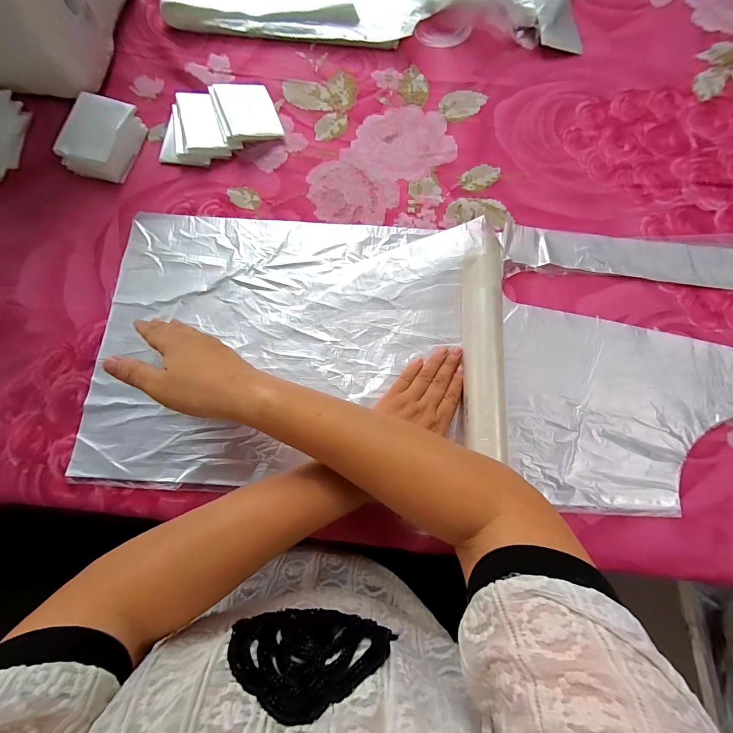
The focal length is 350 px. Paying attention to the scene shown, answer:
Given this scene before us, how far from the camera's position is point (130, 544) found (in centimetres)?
23.5

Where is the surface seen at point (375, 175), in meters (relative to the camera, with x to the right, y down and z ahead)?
(0.011, -0.231, 0.425)

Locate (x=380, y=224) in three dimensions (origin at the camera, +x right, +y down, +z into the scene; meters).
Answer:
(0.016, -0.165, 0.409)

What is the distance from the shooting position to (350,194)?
418 millimetres

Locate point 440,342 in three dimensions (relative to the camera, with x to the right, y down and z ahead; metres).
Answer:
(0.079, -0.026, 0.373)

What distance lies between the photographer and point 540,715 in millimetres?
146

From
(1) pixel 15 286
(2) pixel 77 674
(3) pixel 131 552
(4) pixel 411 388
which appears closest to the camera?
(2) pixel 77 674

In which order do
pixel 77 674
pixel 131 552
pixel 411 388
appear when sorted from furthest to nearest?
1. pixel 411 388
2. pixel 131 552
3. pixel 77 674

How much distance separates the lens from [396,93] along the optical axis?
0.451 metres

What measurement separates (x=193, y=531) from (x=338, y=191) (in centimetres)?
37.6

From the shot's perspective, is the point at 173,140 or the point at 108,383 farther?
the point at 173,140

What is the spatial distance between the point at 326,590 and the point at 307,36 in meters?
0.653

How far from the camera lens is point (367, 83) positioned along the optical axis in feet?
1.493

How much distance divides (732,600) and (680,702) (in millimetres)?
866

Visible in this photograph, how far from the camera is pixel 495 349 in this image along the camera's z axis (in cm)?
34.0

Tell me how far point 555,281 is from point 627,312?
8.1 centimetres

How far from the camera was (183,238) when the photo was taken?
0.402m

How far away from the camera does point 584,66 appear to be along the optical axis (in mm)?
463

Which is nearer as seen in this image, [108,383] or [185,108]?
[108,383]

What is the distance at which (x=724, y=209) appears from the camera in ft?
1.342

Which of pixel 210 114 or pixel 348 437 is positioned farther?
pixel 210 114

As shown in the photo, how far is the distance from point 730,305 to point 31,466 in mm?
736

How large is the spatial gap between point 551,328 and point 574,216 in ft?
0.477
